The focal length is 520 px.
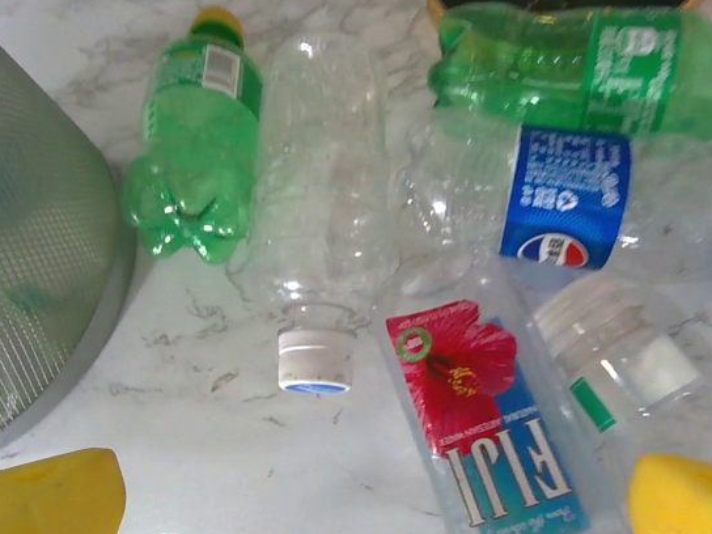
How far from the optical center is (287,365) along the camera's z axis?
0.202 metres

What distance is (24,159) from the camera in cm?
22.5

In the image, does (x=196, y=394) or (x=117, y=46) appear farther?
(x=117, y=46)

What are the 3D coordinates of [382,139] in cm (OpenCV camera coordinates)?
(1.3, -6.0, 24.4)

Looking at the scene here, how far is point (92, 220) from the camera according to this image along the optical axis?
26.3cm

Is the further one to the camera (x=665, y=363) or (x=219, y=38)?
(x=219, y=38)

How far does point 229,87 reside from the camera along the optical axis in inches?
10.18

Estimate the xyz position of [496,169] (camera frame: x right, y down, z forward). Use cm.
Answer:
(5.5, -3.8, 20.0)

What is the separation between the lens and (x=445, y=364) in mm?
176

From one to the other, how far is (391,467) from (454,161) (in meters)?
0.131

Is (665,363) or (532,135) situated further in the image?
(532,135)

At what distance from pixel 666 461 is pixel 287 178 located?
0.183 meters

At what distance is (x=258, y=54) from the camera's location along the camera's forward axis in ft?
1.094

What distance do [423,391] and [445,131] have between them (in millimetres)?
108

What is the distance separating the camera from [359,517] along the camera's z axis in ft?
0.693

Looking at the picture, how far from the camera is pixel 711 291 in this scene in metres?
0.214

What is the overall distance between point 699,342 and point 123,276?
279mm
